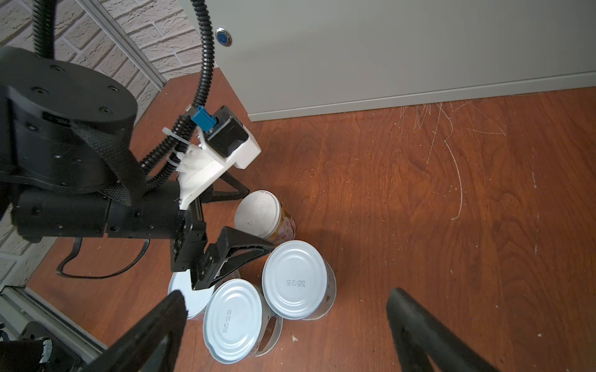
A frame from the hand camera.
Distance of the cream-lidded can @ 257,213 from the lens, in cm? No need to be exact.
approximately 27 cm
At what distance from the camera does point 477,170 appear, in cm? No need to be exact.
approximately 27 cm
Checking: how far is point 157,127 from my camera right now, in cm? No need to be exact.
approximately 65 cm
